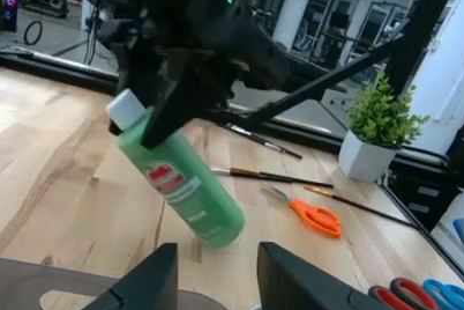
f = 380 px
I'm about to grab the white cap seen at x=126, y=110. How wide is it?
0.026 m

So how far away from us is the white cap seen at x=126, y=110 in this picture?
A) 0.142 m
B) 0.291 m
C) 0.595 m
B

Calculate the distance from the green bottle seen at x=172, y=165 to the white cap seen at x=126, y=110.
A) 0.057 m
B) 0.124 m
C) 0.273 m
A

